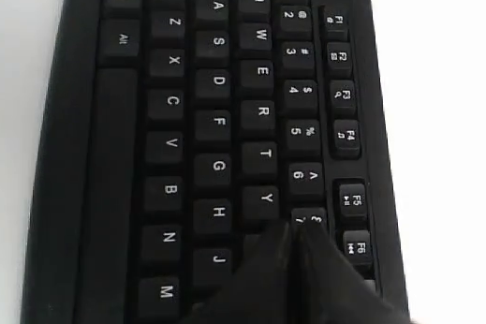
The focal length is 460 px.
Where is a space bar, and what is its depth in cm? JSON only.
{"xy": [105, 240], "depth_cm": 17.3}
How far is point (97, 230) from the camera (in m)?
0.174
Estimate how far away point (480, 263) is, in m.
0.213
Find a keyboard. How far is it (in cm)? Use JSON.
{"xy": [215, 101], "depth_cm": 19.6}
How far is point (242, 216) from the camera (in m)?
0.181
